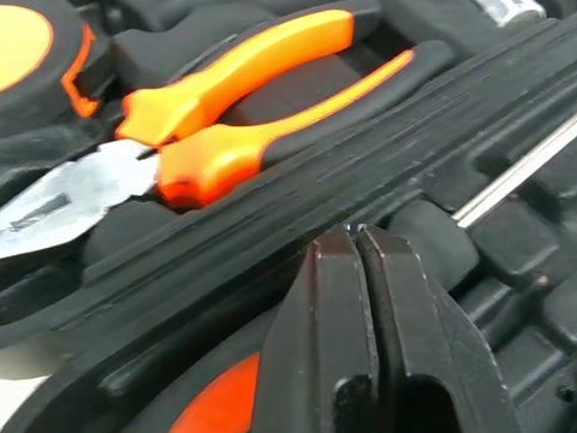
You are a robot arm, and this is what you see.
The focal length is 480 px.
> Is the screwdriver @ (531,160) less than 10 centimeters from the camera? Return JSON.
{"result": false}
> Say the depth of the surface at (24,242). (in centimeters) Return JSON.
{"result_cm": 11.1}
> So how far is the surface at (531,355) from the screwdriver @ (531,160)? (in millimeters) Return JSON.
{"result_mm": 57}
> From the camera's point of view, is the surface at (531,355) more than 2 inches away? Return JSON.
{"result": true}
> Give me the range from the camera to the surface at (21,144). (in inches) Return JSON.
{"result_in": 5.0}
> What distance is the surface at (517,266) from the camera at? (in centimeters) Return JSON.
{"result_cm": 10.7}
